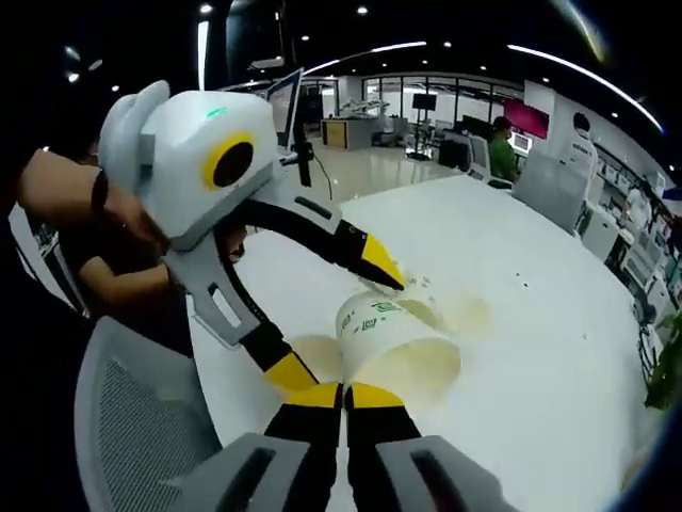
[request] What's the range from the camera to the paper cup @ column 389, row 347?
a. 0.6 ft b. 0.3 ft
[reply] b.
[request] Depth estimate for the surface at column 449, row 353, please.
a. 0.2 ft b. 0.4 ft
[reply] b.
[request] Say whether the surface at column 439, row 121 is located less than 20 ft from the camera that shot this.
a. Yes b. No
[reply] a.
